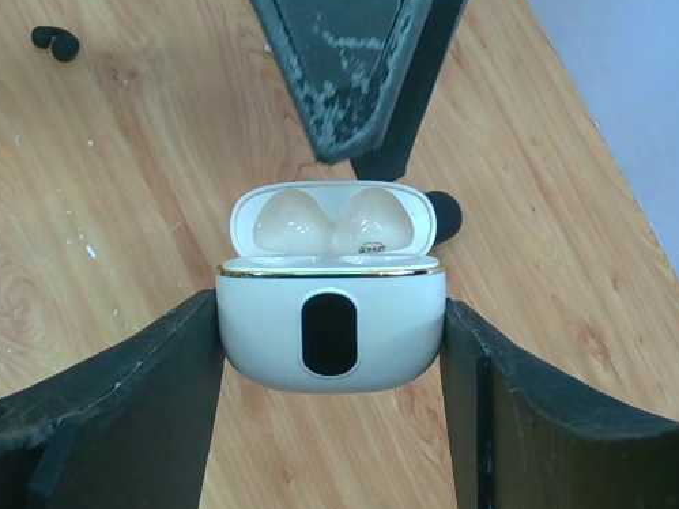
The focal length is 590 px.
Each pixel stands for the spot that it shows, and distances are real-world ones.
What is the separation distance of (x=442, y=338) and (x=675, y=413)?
487mm

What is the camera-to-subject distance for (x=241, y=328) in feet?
0.42

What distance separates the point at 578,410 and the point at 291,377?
0.07 meters

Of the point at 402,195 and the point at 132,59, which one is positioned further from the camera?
the point at 132,59

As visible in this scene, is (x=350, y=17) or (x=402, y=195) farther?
(x=402, y=195)

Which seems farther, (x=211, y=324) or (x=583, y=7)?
(x=583, y=7)

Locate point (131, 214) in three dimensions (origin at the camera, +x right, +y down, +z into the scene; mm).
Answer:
(-128, -25, 361)

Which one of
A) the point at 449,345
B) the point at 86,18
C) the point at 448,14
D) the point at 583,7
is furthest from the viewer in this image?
the point at 583,7

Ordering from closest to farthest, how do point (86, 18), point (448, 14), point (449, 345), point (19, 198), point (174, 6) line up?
point (449, 345)
point (448, 14)
point (19, 198)
point (86, 18)
point (174, 6)

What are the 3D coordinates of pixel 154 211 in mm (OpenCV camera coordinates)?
(-115, -27, 367)

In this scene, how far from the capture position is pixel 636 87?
0.54 metres

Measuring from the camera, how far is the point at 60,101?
1.186 feet

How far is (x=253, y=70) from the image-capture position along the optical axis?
42.9 centimetres

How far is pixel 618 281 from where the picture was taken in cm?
53.4

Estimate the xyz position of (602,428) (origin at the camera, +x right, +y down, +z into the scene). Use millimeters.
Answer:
(30, 20, 67)

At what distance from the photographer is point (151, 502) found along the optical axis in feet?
0.32

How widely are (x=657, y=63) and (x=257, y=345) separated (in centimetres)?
53.4

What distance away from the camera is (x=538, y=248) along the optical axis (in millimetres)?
502

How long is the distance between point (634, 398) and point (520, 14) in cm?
38.8

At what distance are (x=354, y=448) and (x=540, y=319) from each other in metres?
0.20

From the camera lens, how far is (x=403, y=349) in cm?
12.9

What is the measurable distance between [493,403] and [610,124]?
0.57 m

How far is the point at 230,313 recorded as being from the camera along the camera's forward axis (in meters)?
0.13
